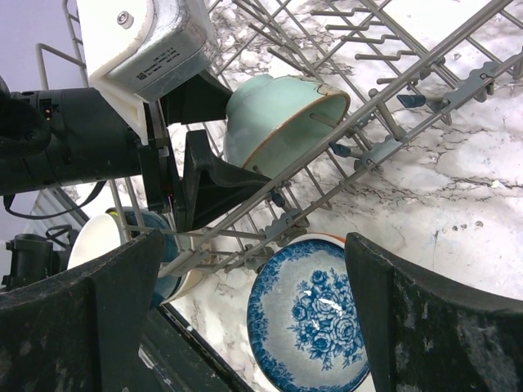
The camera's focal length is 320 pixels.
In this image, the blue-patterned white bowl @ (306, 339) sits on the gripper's right.
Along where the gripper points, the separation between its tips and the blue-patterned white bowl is 0.6 centimeters.
